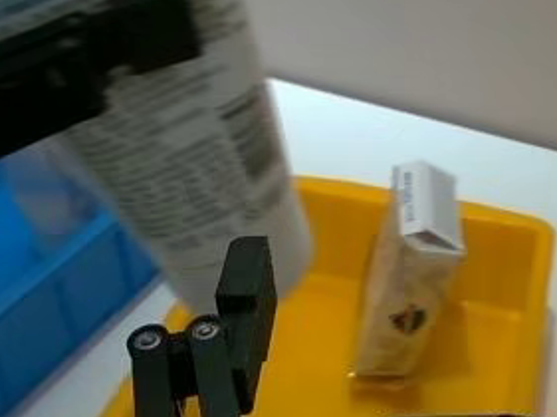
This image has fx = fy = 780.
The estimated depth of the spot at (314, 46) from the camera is 689 millimetres.
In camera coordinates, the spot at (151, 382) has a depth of 153 millimetres.
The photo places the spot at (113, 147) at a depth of 204 millimetres.
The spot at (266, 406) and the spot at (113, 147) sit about 269 millimetres from each other.
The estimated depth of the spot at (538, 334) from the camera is 385 millimetres.
